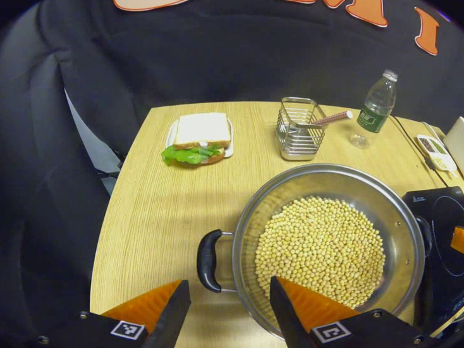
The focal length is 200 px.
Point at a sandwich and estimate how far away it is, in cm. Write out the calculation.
Pixel: (202, 138)
Edges: (174, 138), (231, 138)
Size in the image = 231 − 174 = 57 px
True size ≈ 9.9 cm
Depth = focal length × true size / size in the image = 200 × 9.9 / 57 = 34.7 cm
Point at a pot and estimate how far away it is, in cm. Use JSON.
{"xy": [315, 180], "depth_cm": 27.1}
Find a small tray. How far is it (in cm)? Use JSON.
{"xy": [227, 150], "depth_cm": 36.1}
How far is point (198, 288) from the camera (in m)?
0.228
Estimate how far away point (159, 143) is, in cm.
39.9
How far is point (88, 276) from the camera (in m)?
0.512
